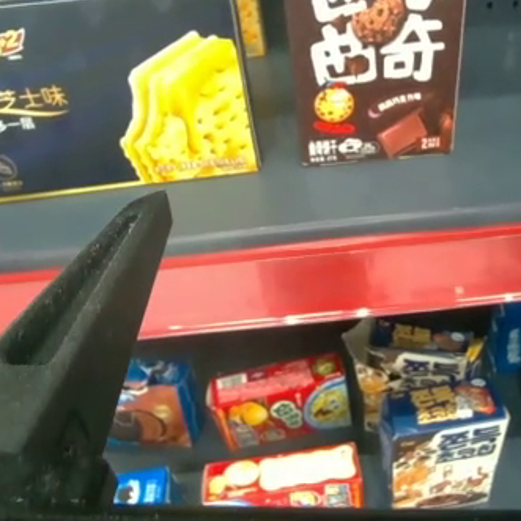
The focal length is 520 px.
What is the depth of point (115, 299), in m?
0.10
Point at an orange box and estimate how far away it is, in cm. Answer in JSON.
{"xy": [309, 479], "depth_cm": 49.5}
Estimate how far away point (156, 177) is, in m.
0.30
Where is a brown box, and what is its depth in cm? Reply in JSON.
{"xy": [376, 3], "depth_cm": 24.8}
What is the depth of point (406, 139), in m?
0.30
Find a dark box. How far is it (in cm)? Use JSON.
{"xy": [88, 96], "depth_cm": 26.6}
